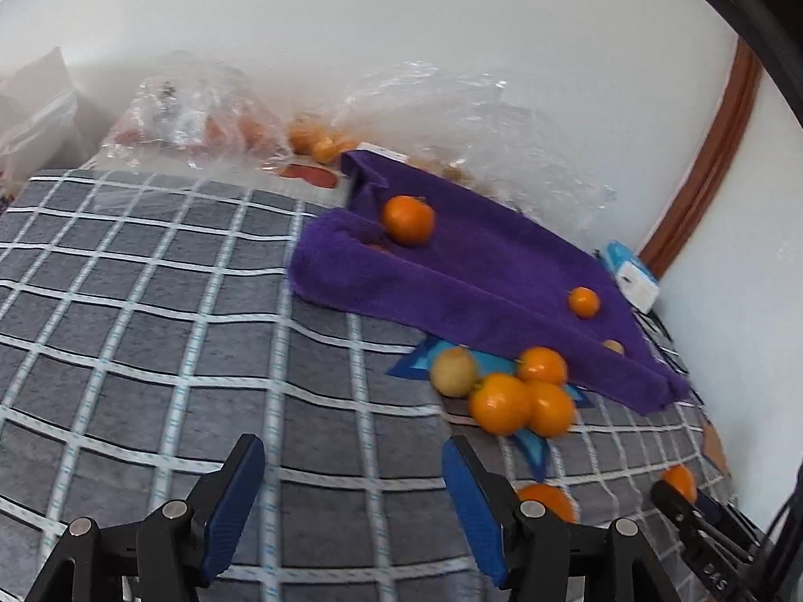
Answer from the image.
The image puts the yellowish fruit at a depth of seventeen centimetres.
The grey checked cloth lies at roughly fifteen centimetres from the camera.
